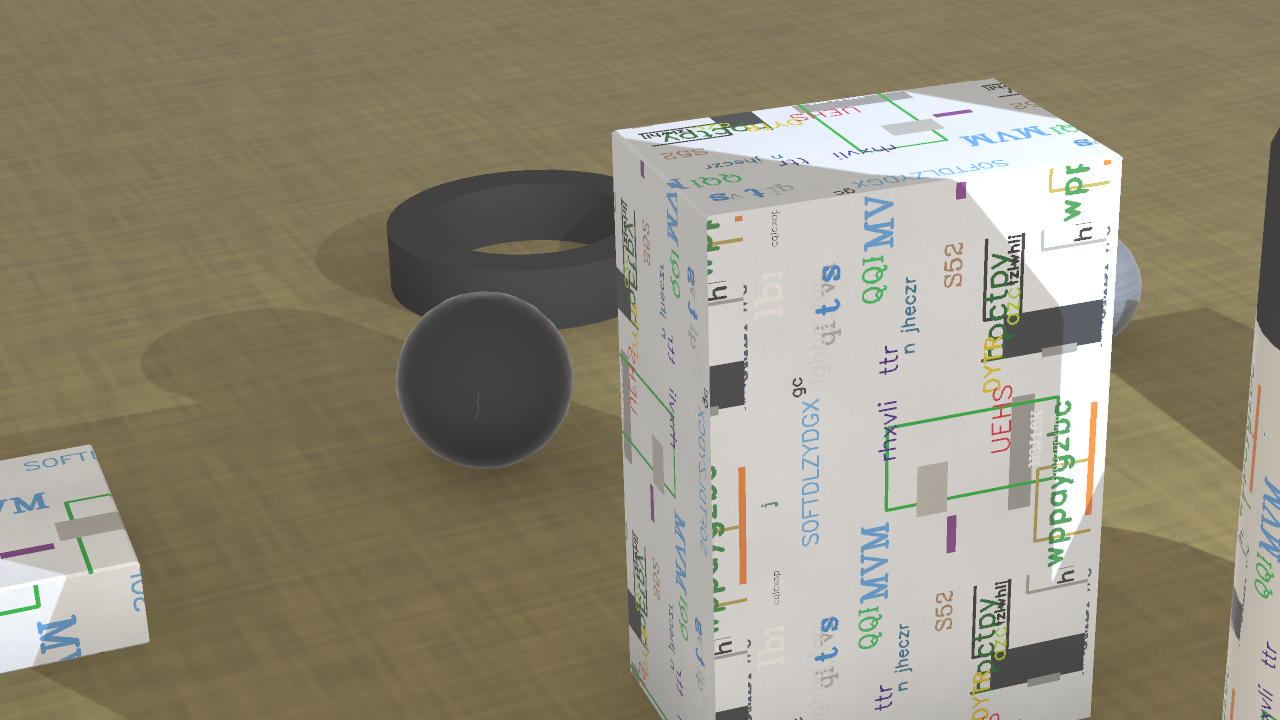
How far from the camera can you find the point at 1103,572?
0.701 metres

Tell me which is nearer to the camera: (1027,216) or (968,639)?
(1027,216)

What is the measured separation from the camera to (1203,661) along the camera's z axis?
0.655 m

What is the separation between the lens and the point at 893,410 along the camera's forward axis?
1.878ft

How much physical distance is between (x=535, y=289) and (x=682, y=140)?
0.948ft

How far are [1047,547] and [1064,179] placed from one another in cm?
9.8

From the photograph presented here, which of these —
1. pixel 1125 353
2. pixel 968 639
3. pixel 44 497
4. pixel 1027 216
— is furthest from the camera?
pixel 1125 353

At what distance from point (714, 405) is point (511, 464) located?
221 millimetres

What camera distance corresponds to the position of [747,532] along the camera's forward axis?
0.572 m

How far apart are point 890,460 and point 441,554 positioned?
0.628 ft

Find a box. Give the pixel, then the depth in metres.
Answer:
(865, 406), 0.569 metres

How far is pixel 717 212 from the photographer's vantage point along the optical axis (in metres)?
0.538

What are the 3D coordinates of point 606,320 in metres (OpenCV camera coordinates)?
(-0.012, -0.015, 0.882)

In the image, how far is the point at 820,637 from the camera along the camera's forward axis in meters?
0.591

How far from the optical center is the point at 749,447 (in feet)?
1.846

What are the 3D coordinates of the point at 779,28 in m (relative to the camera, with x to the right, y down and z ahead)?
(0.071, -0.169, 1.219)

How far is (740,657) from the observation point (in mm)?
585

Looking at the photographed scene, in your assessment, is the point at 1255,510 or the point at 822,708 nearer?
the point at 1255,510
